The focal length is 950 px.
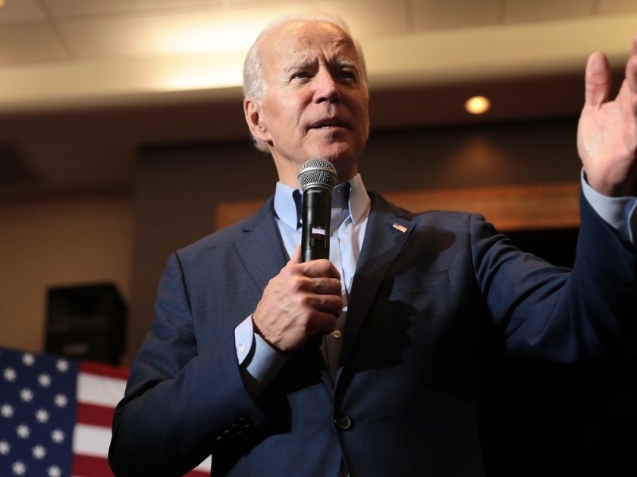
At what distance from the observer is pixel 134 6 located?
470 cm

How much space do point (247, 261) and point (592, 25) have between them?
3.87m

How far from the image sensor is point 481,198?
5.22 m

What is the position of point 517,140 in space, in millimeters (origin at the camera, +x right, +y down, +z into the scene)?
(1119, -553, 5411)

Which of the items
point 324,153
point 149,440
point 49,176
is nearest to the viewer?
point 149,440

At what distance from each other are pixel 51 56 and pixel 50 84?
6.0 inches

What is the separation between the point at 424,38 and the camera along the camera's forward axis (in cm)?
504

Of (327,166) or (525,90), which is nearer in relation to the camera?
(327,166)

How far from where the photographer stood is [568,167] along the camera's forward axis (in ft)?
17.5

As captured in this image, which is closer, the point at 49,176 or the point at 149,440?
the point at 149,440

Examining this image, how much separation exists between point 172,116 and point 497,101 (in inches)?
70.0

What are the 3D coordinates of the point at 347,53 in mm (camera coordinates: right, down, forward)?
(56, -356, 1831)

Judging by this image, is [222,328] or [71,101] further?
[71,101]

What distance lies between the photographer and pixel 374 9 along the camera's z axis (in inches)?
190

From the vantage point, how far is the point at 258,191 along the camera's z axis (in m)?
5.38

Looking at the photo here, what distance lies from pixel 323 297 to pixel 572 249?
4237mm

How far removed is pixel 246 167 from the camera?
5.47 m

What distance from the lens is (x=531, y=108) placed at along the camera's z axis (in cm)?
530

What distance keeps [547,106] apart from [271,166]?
1558 millimetres

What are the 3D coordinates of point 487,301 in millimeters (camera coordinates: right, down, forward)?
(270, 101, 1531)

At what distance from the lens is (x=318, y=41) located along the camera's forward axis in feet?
5.97

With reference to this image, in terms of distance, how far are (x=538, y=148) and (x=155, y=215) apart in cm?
220

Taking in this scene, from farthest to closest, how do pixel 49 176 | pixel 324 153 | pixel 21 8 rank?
pixel 49 176 > pixel 21 8 > pixel 324 153
